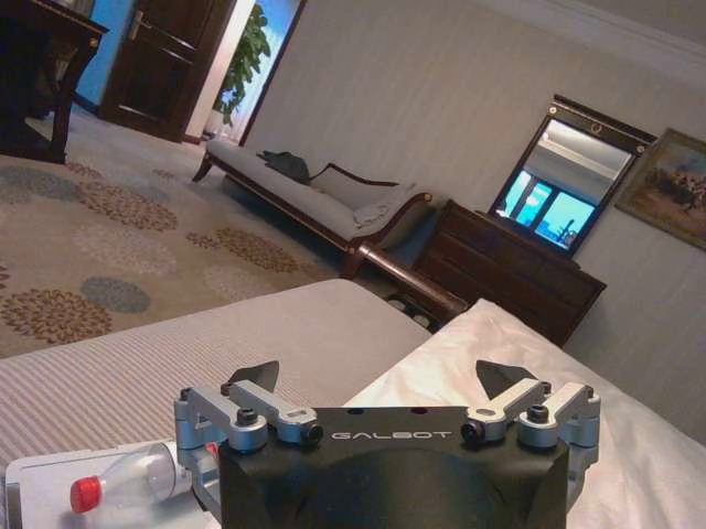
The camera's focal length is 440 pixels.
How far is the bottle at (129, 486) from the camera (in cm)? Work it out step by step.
Actual size ~ 5.6 cm
Opposite edges: (118, 459), (137, 507)
Apparent size = sqrt((137 - 118)**2 + (507 - 459)**2) = 52 px
Depth = focal length * actual size / apparent size = 440 * 5.6 / 52 = 47.4 cm
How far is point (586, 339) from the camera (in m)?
3.169
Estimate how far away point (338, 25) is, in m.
3.663
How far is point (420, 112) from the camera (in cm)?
347.7
